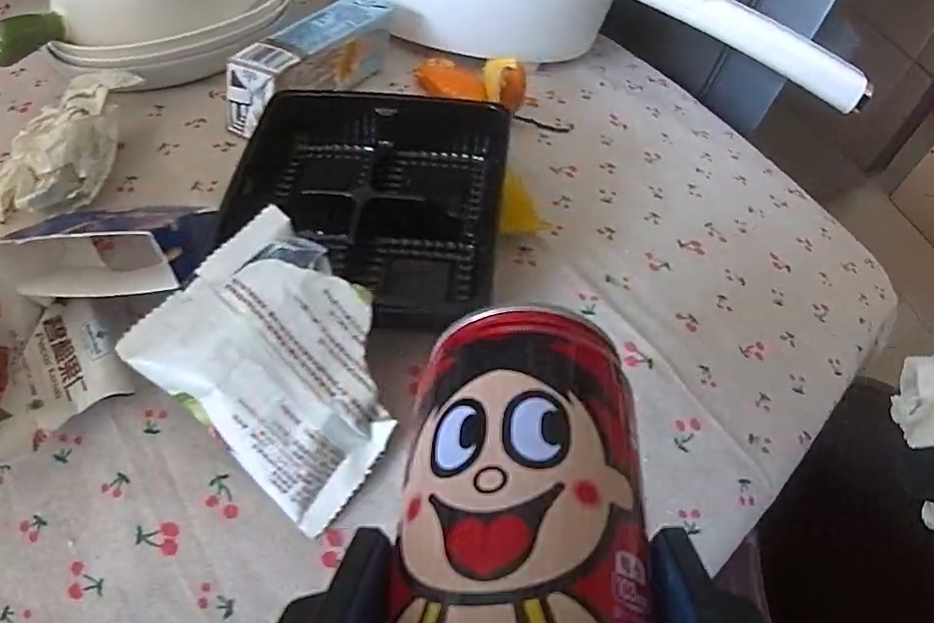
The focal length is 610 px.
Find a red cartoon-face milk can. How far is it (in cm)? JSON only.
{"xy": [526, 522], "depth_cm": 9.7}
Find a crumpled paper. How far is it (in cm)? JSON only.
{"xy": [58, 144], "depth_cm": 20.7}
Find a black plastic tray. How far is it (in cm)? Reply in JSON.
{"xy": [376, 203], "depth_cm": 23.7}
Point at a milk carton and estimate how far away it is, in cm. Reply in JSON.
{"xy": [317, 54], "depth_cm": 27.5}
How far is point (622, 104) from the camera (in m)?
0.41
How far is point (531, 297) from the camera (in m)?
0.28
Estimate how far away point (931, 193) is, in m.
1.07
